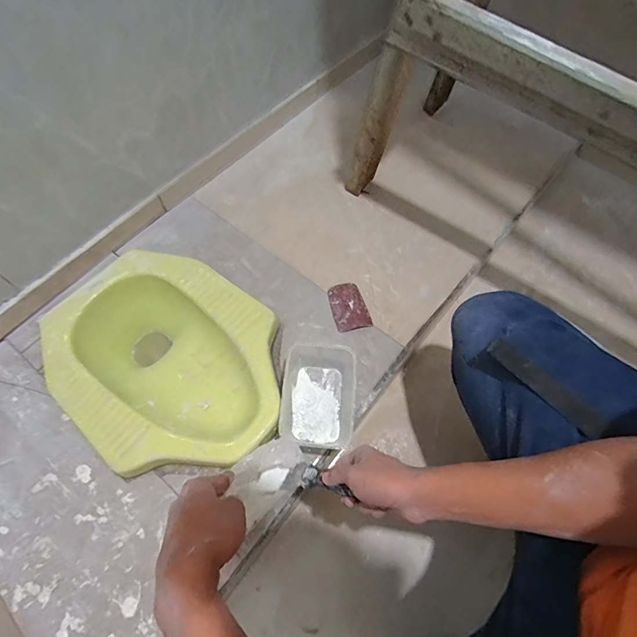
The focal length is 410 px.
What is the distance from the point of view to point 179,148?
33.17 inches

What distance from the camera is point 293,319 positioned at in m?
0.795

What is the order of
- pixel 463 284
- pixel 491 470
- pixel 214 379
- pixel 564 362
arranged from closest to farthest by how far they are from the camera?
1. pixel 491 470
2. pixel 564 362
3. pixel 214 379
4. pixel 463 284

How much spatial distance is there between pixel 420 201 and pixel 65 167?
29.30 inches

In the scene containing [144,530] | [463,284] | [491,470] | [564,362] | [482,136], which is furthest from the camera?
[482,136]

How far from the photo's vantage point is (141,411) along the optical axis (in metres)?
0.687

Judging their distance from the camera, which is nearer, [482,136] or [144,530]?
[144,530]

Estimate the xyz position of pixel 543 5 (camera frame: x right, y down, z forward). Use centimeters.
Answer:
(46.8, -65.2, 84.8)

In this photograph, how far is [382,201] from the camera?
0.938 m

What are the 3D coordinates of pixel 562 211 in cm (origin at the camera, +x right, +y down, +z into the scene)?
(63.6, -27.9, 106.1)

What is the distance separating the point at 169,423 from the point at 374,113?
65.9 centimetres

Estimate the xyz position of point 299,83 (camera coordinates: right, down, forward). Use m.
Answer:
(-0.047, -0.574, 0.993)

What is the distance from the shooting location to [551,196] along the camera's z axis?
105.1 centimetres

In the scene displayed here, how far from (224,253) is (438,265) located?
45.5 centimetres

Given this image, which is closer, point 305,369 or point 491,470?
point 491,470

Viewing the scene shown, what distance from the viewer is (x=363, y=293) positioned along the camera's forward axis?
0.829 metres

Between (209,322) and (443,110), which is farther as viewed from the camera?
(443,110)

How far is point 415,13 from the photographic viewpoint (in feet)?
1.865

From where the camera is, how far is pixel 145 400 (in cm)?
73.7

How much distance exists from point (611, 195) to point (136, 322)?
3.594 feet

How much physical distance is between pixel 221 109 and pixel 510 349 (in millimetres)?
753

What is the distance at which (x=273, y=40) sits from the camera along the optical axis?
87.1 cm

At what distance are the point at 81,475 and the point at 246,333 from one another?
1.158 ft
